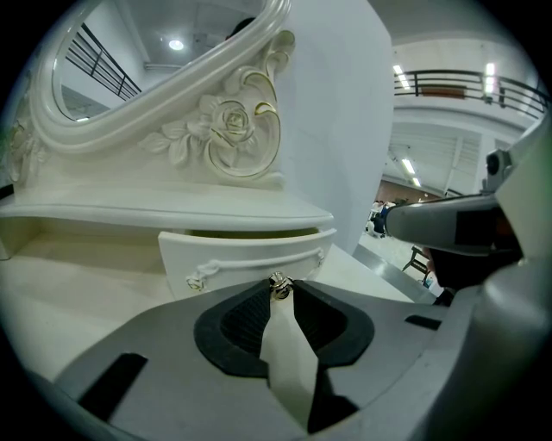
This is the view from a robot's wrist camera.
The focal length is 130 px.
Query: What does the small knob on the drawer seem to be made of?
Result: Shiny metal
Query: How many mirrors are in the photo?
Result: There is one mirror.
Query: Depth reading at the small metal drawer knob seen at column 278, row 283, in meters?
Result: Around 0.099 metres
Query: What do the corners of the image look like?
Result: The corners are dark, as in a photo from a wide fisheye lens.
Query: Depth check: which is nearer the camera, pixel column 310, row 294 or pixel column 318, row 178?
Result: Pixel column 310, row 294
Query: Does the camera see pixel column 258, row 139 from a shorter distance than pixel column 373, row 181? Yes or no?
Result: Yes
